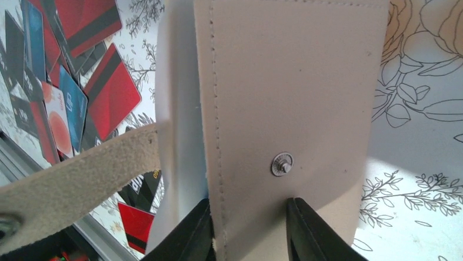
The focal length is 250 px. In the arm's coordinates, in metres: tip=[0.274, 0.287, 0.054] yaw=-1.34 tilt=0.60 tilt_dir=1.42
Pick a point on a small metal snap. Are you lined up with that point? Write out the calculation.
Small metal snap: at (281, 166)
Where the gripper would land if it went straight down: (255, 211)
Gap right in the picture ~ 0.011 m
Gap up in the picture ~ 0.020 m
Picture right, in the arm's axes = (cos(yaw), sin(yaw)) = (cos(-1.34), sin(-1.34)) = (0.229, -0.973)
Picture up, in the arm's axes = (-sin(yaw), cos(yaw)) = (0.973, 0.229)
Move = gap right * picture right + gap up * picture up = 0.011 * (0.229, -0.973) + 0.020 * (0.973, 0.229) = (0.022, -0.006) m
New position = tip + move = (0.274, 0.287) + (0.022, -0.006) = (0.296, 0.281) m
Distance to move = sqrt(0.022**2 + (-0.006)**2) = 0.023 m
Lined up (within 0.02 m)? 0.023 >= 0.02, so no
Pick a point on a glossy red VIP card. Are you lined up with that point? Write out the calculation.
Glossy red VIP card: at (85, 4)
Where the gripper would land if it went straight down: (255, 211)
Gap right in the picture ~ -0.192 m
Gap up in the picture ~ 0.106 m
Picture right, in the arm's axes = (cos(yaw), sin(yaw)) = (cos(-1.34), sin(-1.34)) = (0.229, -0.973)
Picture up, in the arm's axes = (-sin(yaw), cos(yaw)) = (0.973, 0.229)
Move = gap right * picture right + gap up * picture up = -0.192 * (0.229, -0.973) + 0.106 * (0.973, 0.229) = (0.059, 0.211) m
New position = tip + move = (0.274, 0.287) + (0.059, 0.211) = (0.333, 0.498) m
Distance to move = sqrt(0.059**2 + 0.211**2) = 0.219 m
Lined up (within 0.02 m)? 0.219 >= 0.02, so no
